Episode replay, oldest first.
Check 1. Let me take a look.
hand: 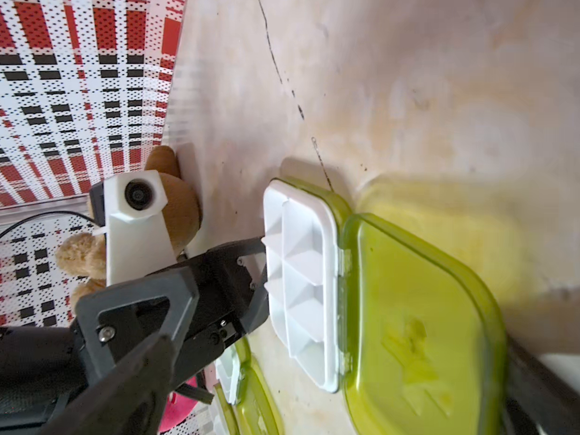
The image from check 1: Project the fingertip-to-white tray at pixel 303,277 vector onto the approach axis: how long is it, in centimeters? approximately 5.5 cm
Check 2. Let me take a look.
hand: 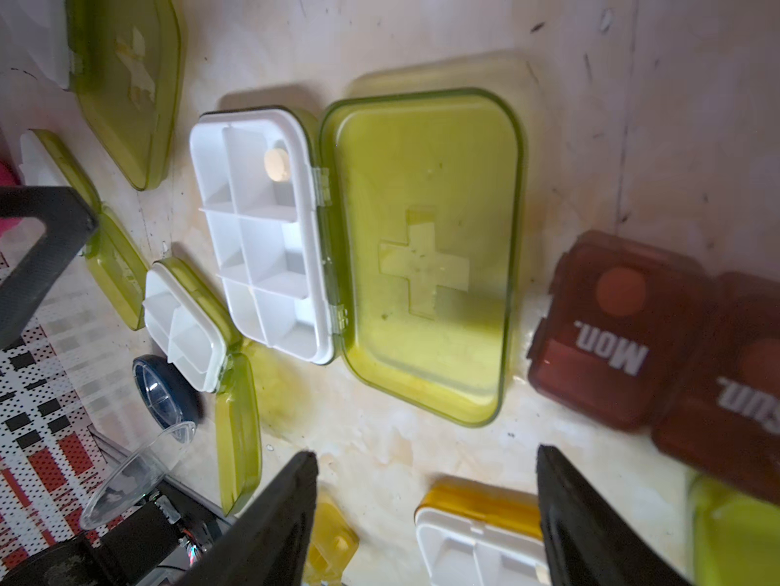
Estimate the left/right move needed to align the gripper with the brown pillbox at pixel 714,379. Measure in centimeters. right: 5.7 cm
